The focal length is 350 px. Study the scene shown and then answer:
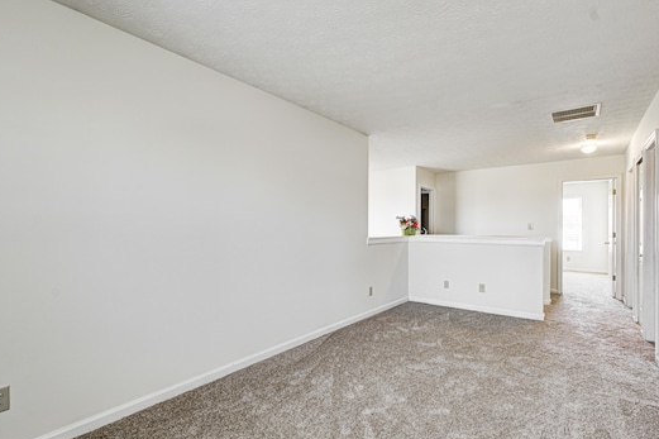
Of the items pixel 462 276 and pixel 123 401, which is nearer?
pixel 123 401

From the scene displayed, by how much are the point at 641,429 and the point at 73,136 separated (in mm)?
3574

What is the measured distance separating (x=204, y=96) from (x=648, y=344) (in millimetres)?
4569

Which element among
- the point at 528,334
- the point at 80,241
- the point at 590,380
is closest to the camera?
the point at 80,241

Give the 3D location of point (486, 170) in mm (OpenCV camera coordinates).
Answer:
(3078, -957, 6749)

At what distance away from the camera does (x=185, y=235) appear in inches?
99.6

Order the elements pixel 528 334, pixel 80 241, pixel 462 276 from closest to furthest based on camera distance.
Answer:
pixel 80 241
pixel 528 334
pixel 462 276

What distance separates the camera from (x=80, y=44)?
2.08m

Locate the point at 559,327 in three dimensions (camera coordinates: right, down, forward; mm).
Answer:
(2622, 1223, 3845)

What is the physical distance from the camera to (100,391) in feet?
6.91

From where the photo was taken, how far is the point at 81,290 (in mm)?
2047

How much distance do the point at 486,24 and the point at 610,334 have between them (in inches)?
137

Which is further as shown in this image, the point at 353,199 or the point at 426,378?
the point at 353,199

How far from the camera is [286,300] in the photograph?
10.7 feet

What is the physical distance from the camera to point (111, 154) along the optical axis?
219 cm

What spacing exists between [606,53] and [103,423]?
397 centimetres

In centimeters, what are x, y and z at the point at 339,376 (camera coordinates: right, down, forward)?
(8, 121, 267)

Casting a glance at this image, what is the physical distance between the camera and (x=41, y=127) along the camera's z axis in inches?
76.0

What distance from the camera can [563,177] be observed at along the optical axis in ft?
19.1

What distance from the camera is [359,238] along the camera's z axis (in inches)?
168

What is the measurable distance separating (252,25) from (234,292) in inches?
74.6

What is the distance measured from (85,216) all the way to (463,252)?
4.24m

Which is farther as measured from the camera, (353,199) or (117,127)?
(353,199)
